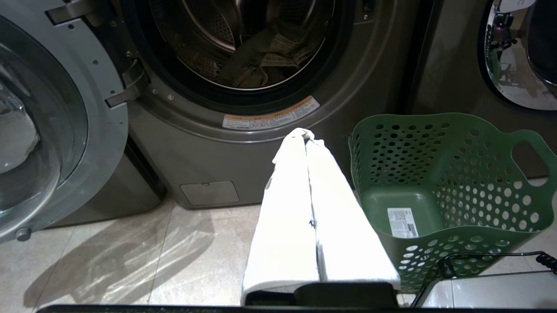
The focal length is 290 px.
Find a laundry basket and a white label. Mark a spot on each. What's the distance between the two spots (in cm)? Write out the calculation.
Laundry basket: pixel (447, 194), depth ≈ 77.0 cm
White label: pixel (401, 218), depth ≈ 82.3 cm
Difference across the image ≈ 12.7 cm
Depth difference = 82.3 - 77.0 = 5.3 cm
Straight-line distance = √(difference across the image² + depth difference²) = √(12.7² + 5.3²) = 13.8 cm
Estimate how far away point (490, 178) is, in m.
0.628
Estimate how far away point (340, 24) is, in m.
0.556
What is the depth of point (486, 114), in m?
0.671
